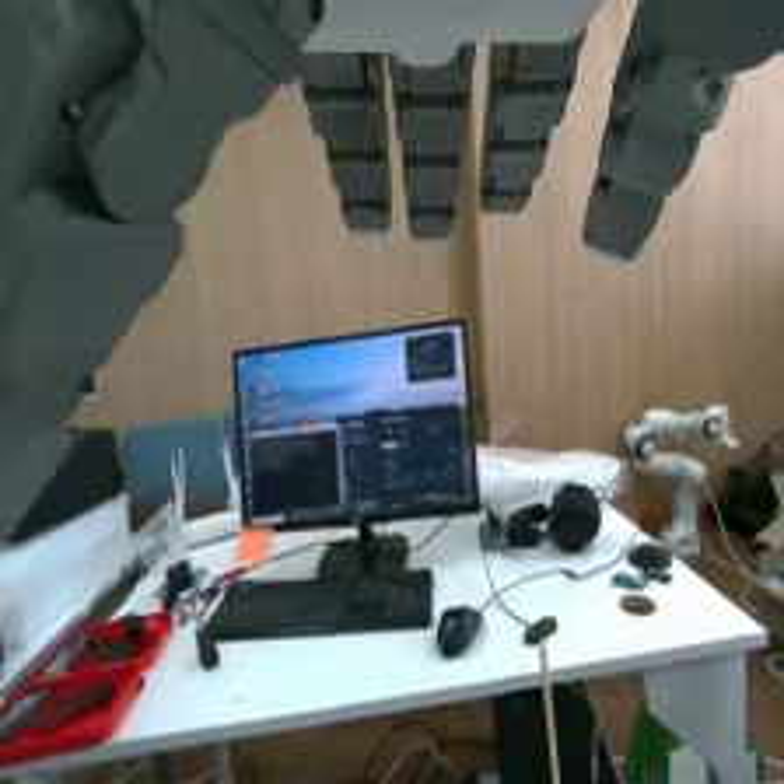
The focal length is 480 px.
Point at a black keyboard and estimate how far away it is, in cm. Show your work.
Position in the image: (386, 603)
Edges: (214, 613), (427, 599)
Apparent size = √((427 - 214)² + (613 - 599)²) = 213 px
Actual size ≈ 42.8 cm
Depth = focal length × actual size / apparent size = 480 × 42.8 / 213 = 96.5 cm
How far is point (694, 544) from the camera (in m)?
2.613
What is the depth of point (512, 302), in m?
2.574
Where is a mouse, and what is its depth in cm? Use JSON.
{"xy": [460, 628], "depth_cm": 79.2}
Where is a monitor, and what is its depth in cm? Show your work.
Position in the image: (369, 428)
Edges: (240, 436), (471, 418)
Apparent size = √((471 - 240)² + (436 - 418)²) = 232 px
Actual size ≈ 53.1 cm
Depth = focal length × actual size / apparent size = 480 × 53.1 / 232 = 109.9 cm
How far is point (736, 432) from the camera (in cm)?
284.8
